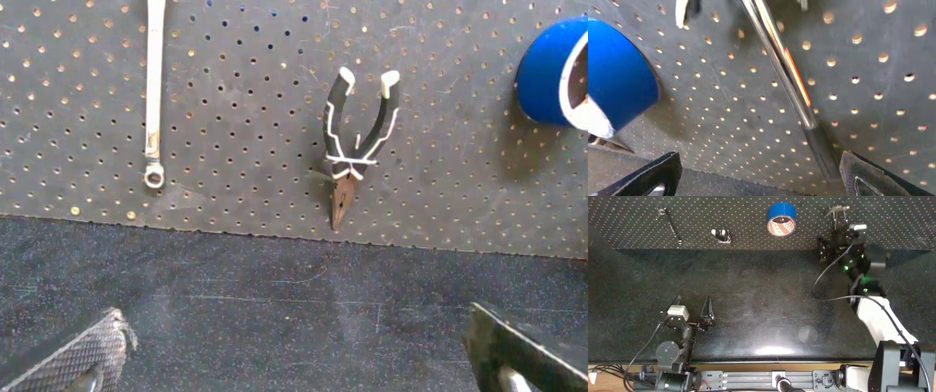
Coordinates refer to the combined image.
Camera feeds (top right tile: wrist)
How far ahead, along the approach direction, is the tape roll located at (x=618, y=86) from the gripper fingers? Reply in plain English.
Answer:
The remaining forward travel before the fingers are even with the tape roll located at (x=618, y=86) is 0.055m.
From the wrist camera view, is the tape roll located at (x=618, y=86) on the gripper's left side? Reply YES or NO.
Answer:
YES
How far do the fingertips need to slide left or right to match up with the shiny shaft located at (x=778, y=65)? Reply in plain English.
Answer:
Taken left-right from the claw, the shiny shaft located at (x=778, y=65) is located 0.007m right.
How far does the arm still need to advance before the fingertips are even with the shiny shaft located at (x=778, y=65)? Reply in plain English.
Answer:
Looking down the gripper's axis, the fingertips are behind the shiny shaft located at (x=778, y=65) by 0.044m.
